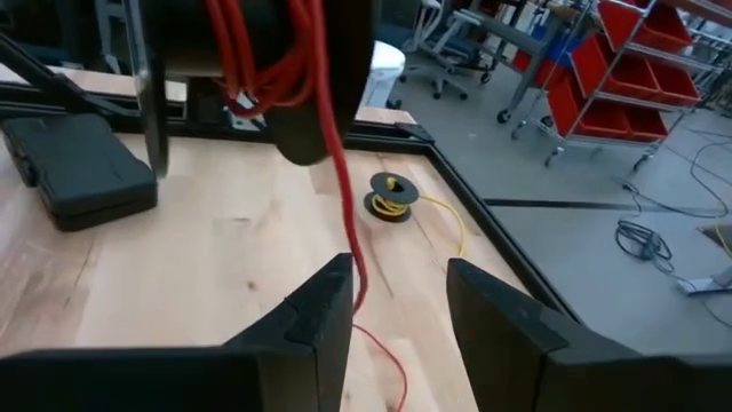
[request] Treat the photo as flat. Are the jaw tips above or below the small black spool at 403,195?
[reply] In the photo, the jaw tips are below the small black spool at 403,195.
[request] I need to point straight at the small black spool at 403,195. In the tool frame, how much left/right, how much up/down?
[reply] Shift 3.5 centimetres right and 9.9 centimetres down.
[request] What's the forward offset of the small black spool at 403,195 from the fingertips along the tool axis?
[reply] Around 36.6 centimetres forward.
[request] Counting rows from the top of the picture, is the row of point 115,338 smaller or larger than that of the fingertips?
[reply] The row number is larger for point 115,338.
